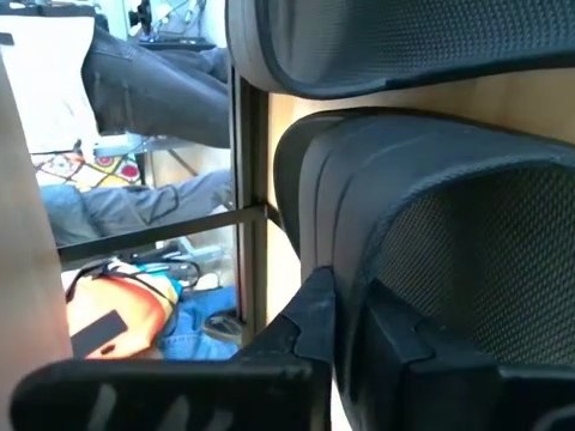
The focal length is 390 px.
Prompt: So how far is the black rubber slides near (492, 240) from the spot at pixel (507, 222)?
Response: Around 0.007 m, point to point.

Prompt: distance camera the black rubber slides near (492, 240)
Response: Approximately 0.110 m.

Prompt: Depth estimate for the spot at pixel (322, 279), please.
Response: Roughly 0.094 m from the viewpoint.

Prompt: the depth at the spot at pixel (507, 222)?
Response: 0.106 m, roughly.

Prompt: Depth reading at the spot at pixel (423, 61)?
Response: Approximately 0.116 m.

